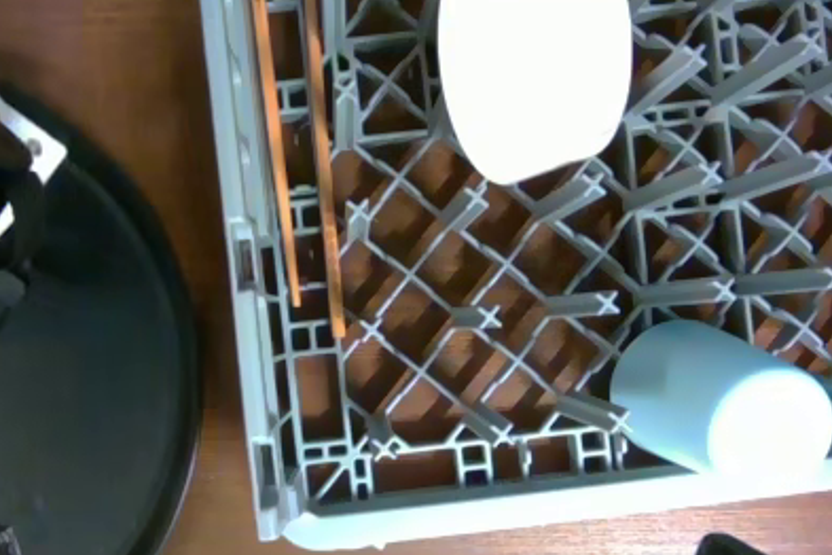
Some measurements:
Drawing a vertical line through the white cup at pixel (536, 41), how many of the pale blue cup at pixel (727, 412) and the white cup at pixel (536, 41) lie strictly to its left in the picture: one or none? none
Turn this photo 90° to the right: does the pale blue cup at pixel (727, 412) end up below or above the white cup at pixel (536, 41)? below
